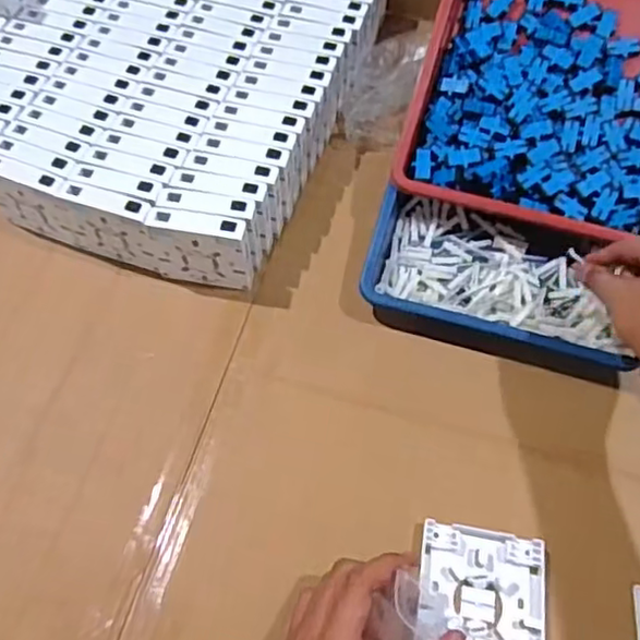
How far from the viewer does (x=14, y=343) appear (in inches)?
24.72

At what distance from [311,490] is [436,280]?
213mm

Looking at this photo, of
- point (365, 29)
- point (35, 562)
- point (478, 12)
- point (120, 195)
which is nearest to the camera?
point (35, 562)

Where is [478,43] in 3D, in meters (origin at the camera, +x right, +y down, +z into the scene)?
(0.145, -0.254, 0.616)

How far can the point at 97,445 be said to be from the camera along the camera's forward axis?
0.57m

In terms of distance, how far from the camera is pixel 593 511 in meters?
0.54

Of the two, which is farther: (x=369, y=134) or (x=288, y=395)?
(x=369, y=134)

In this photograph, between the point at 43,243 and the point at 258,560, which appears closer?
the point at 258,560

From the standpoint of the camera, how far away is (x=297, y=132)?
621 millimetres

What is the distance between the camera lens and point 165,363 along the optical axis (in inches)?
23.76

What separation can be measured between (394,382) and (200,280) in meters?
0.20

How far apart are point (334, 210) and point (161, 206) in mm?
182

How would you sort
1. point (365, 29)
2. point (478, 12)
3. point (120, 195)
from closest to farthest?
point (120, 195), point (478, 12), point (365, 29)

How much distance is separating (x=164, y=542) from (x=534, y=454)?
297 millimetres

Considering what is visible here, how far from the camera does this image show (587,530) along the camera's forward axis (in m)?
0.54

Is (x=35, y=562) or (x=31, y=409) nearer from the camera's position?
(x=35, y=562)

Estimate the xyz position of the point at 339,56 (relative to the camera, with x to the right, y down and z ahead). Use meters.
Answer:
(0.019, -0.262, 0.663)

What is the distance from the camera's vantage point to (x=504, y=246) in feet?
2.05

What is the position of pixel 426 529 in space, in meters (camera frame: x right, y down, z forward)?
(0.079, 0.155, 0.529)

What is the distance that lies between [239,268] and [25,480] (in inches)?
9.69

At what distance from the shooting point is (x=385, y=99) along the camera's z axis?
0.68 m

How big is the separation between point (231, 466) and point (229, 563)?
7.3 cm

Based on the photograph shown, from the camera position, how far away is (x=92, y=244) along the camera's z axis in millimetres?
634
